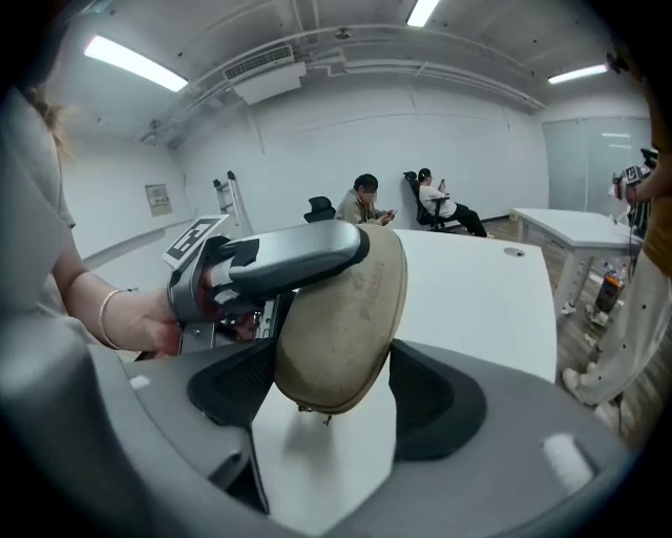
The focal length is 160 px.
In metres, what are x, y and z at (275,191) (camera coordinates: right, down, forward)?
(-0.863, -1.088, 2.232)

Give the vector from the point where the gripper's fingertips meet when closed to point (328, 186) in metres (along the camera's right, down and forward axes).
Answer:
(-0.052, -1.177, 2.091)

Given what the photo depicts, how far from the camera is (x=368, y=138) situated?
1.91m

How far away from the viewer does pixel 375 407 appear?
0.15 metres

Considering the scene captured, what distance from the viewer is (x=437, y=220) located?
189.3 cm

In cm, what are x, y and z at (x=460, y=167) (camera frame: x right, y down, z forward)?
(211.2, -157.1, 195.3)

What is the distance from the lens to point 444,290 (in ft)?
0.92

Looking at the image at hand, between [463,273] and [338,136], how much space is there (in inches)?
96.40

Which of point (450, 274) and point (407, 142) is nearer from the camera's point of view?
point (450, 274)

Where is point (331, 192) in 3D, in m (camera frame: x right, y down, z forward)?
(-0.013, -1.038, 2.232)

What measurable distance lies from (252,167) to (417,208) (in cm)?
265.4

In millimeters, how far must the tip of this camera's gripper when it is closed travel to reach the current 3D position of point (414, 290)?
271

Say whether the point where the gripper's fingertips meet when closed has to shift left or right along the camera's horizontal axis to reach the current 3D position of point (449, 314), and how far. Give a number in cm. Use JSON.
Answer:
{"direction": "right", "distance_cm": 20.5}

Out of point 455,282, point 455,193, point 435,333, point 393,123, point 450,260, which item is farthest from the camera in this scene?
point 455,193

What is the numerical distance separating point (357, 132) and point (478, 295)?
2.53 meters

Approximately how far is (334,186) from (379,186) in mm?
672

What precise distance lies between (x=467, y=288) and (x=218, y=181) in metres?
3.17

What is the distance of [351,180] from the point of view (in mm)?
2155

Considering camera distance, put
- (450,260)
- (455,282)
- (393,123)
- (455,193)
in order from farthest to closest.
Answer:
(455,193), (393,123), (450,260), (455,282)

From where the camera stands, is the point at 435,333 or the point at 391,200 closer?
the point at 435,333

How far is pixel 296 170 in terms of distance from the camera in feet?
6.94

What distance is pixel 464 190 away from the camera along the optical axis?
82.37 inches

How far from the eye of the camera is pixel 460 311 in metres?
0.22

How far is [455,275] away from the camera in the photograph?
1.009 feet

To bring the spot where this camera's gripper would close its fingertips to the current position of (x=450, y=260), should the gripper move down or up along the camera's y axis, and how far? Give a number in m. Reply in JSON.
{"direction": "up", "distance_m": 0.061}

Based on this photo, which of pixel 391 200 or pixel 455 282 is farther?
pixel 391 200

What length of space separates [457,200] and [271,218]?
3107 millimetres
